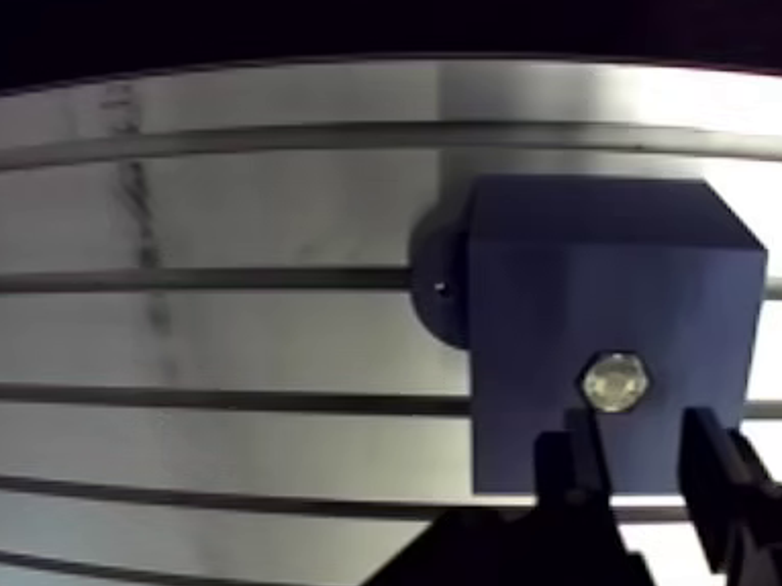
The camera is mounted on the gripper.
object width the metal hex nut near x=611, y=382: 0.018 m
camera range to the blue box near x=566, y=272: 0.189 m
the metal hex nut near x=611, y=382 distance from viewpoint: 0.200 m
